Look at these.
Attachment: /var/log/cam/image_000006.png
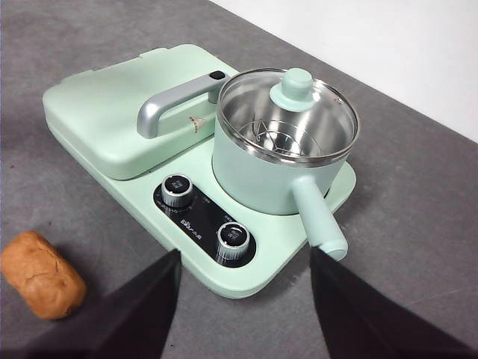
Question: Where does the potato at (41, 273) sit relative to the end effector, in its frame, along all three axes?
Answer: 7.2 inches to the left, 4.6 inches down and 5.8 inches forward

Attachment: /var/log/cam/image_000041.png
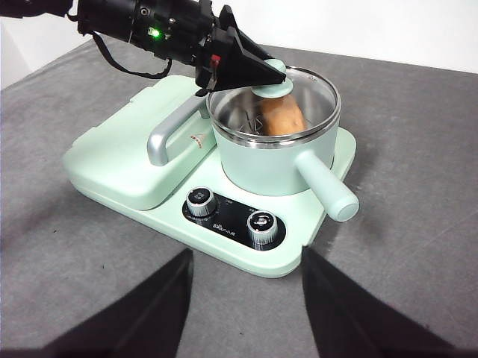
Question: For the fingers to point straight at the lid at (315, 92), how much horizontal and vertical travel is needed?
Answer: 3.4 inches to the right and 0.8 inches up

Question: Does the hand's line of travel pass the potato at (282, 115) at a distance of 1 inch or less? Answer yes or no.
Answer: no

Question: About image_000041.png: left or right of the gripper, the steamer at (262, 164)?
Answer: right

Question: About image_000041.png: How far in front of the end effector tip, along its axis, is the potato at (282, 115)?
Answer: 11.4 inches

